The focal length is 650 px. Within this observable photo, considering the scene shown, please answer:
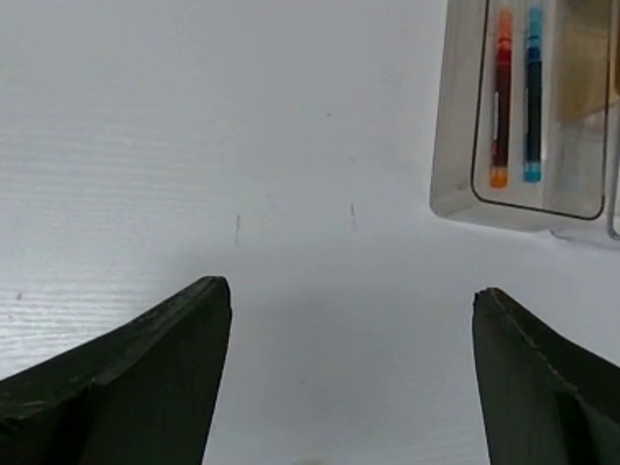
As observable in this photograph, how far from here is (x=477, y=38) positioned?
34.6 centimetres

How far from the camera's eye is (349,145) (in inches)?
14.55

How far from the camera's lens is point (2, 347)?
0.325m

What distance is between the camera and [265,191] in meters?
0.357

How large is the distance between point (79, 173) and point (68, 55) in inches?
2.49

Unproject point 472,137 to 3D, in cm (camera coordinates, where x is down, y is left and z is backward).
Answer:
(-4.9, -8.3, -32.4)

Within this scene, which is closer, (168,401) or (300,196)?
(168,401)

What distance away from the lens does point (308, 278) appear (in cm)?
35.6

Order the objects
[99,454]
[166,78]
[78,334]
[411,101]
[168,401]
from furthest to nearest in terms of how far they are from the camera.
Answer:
[411,101]
[166,78]
[78,334]
[168,401]
[99,454]

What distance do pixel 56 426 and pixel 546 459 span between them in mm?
59

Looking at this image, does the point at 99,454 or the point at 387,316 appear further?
the point at 387,316

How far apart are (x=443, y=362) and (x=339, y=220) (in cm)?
10.0

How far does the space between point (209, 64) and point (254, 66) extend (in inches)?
0.95

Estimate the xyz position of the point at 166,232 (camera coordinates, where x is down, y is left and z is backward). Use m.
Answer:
(0.000, 0.074, -0.345)

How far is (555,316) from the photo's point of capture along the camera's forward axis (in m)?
0.380

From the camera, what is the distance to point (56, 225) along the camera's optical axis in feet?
1.103

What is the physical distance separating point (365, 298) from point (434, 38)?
0.164 metres

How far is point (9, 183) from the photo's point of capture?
13.16 inches

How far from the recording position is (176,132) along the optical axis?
353mm

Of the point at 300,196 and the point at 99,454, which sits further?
the point at 300,196

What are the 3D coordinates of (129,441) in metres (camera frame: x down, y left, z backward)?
(0.030, 0.026, -0.095)

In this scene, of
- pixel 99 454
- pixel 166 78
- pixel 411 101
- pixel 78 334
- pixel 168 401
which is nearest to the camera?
pixel 99 454

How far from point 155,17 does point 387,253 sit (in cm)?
18.2
